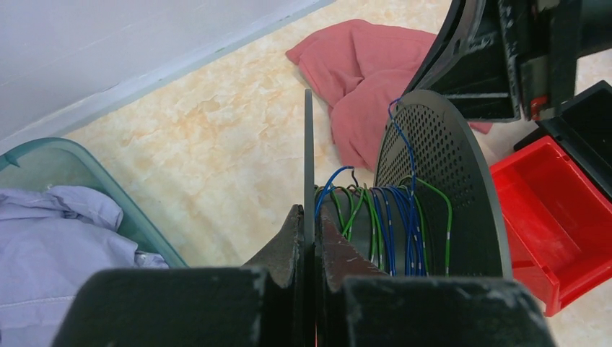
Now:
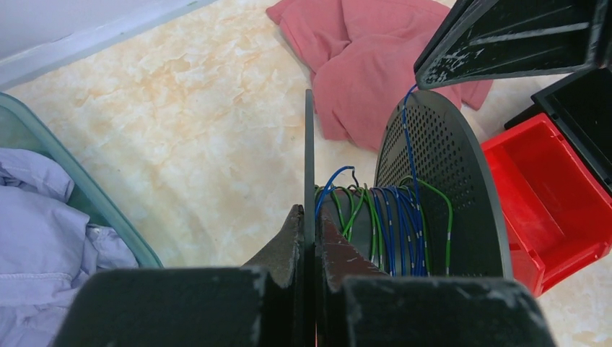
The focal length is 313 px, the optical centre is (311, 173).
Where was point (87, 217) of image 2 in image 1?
[136, 245]
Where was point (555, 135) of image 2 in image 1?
[561, 156]
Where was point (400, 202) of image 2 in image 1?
moved
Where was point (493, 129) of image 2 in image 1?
[502, 150]
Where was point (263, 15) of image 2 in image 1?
[283, 57]
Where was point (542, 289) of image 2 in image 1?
[560, 305]
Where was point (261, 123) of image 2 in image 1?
[285, 155]
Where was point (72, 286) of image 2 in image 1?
hidden
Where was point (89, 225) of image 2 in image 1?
[137, 252]
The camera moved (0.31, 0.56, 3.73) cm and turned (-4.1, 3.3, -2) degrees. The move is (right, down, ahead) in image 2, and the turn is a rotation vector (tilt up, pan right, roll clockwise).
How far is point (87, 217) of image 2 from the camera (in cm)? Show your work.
In image 1: (136, 245)
Lens distortion: small
With the camera's turn undone = (136, 245) rotated by (4.1, -3.3, 2) degrees = (112, 217)
Shift in x = 112 - 87 = 25 px
Pixels from centre = 112 - 311 = -199 px
Depth = (focal length · move right - pixels from centre · move ahead) / shift = (313 · 0.31 - (-199) · 3.73) / 25 = (97.03 - (-742.27)) / 25 = 839.3 / 25 = 33.6 cm
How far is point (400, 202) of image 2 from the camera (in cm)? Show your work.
In image 1: it moved, so can't triangulate
Depth ≈ 16.8 cm
